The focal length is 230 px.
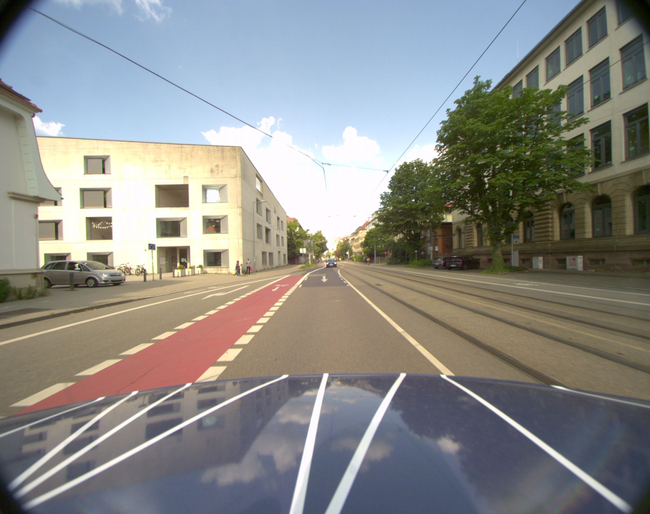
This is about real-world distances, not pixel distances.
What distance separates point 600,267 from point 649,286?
7074 mm

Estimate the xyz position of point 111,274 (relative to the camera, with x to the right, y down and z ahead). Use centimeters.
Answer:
(-1288, 88, 1368)

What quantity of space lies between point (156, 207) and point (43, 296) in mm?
17058

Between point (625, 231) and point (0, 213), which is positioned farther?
point (625, 231)

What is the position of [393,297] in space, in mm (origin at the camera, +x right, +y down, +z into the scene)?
(2678, 1527, 9111)

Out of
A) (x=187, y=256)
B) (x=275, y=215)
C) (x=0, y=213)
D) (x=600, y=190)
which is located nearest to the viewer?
(x=0, y=213)

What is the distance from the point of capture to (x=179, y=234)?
28.4 meters

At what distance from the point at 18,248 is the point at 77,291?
388 cm

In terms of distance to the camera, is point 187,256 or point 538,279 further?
point 187,256

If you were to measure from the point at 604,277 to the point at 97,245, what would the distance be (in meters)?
42.4

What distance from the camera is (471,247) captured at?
97.8ft

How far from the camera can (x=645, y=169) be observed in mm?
13675

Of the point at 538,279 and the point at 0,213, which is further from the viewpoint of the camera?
the point at 538,279

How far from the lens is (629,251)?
1440 centimetres

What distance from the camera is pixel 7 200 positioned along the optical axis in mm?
8963

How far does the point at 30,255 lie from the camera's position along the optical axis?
9645 millimetres

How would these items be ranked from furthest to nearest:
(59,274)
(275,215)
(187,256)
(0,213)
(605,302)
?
1. (275,215)
2. (187,256)
3. (59,274)
4. (0,213)
5. (605,302)

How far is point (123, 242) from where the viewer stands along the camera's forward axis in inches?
949

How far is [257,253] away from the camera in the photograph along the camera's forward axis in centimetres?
2928

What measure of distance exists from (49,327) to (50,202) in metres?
7.05

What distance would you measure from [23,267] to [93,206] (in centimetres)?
2015

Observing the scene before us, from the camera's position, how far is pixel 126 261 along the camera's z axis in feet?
79.2

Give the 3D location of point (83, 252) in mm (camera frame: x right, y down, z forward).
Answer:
(-25621, -792, 24081)
